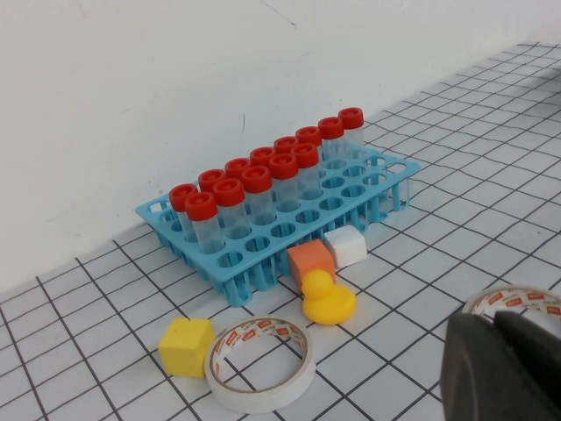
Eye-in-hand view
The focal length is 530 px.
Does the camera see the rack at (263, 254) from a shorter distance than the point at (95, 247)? Yes
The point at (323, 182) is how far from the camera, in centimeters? 58.9 centimeters
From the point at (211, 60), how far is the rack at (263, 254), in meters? 0.279 meters
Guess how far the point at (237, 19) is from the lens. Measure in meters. 0.650 meters
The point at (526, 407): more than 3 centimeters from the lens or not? Yes
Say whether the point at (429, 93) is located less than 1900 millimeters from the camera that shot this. Yes
